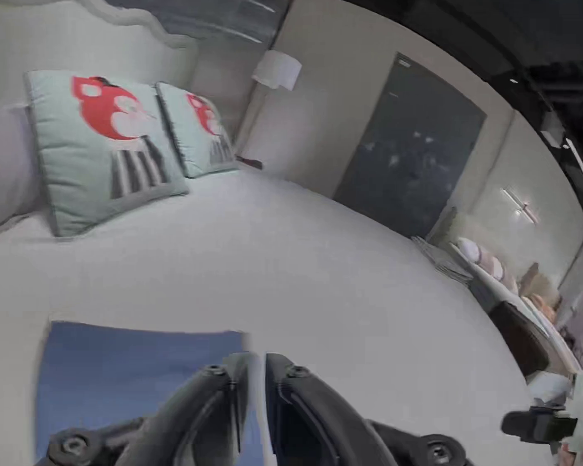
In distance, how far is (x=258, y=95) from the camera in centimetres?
253.5

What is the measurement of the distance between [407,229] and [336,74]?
6.986ft

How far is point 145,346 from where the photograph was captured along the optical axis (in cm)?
21.9

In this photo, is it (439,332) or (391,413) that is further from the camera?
(439,332)

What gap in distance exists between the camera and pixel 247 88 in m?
2.291

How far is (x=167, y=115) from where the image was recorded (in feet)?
2.405

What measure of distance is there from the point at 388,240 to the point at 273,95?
7.532 feet

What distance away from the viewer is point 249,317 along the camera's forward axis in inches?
13.42

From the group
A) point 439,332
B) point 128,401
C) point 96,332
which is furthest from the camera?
point 439,332

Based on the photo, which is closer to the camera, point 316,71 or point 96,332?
point 96,332

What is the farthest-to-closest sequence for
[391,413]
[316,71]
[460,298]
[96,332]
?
[316,71] → [460,298] → [391,413] → [96,332]

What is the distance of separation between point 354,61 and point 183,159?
260.8cm

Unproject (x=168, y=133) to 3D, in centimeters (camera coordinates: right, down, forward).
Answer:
(-45.5, -39.1, 77.3)

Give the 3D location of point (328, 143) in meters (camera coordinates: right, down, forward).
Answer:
(0.450, -1.063, 2.701)

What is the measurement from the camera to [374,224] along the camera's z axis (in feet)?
4.235

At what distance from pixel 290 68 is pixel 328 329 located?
84.33 inches

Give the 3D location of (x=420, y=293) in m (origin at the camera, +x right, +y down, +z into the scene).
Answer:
(0.438, 0.191, 0.707)

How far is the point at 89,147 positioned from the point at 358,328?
640mm

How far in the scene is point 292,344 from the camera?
0.328m

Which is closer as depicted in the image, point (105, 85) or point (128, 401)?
point (128, 401)

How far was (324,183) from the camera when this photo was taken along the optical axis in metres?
2.885

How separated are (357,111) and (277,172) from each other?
123.0 centimetres

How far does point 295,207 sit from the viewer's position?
93.2 centimetres
